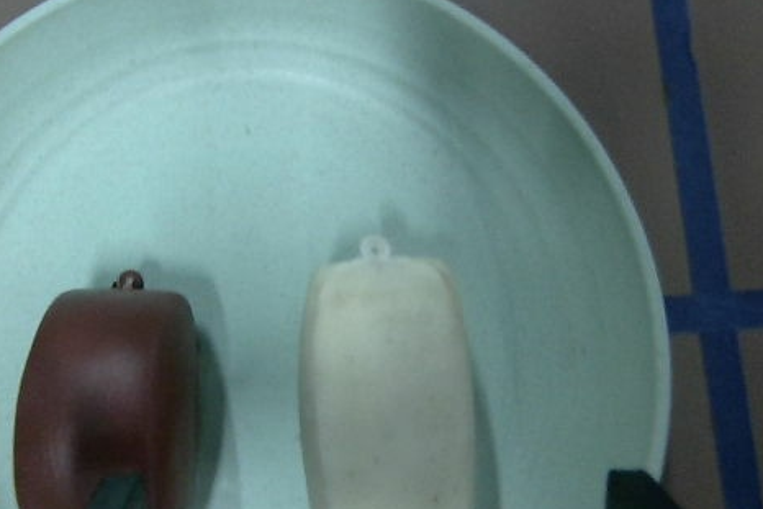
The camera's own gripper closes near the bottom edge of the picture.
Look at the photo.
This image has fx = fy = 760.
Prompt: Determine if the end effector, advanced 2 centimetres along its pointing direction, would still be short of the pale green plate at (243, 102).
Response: yes

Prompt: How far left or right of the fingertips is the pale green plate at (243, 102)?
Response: About 3.1 centimetres to the left, I think.

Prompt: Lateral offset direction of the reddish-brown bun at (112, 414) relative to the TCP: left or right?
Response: From what I can see, left.

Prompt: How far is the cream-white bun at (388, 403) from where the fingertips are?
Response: Approximately 2.0 centimetres.

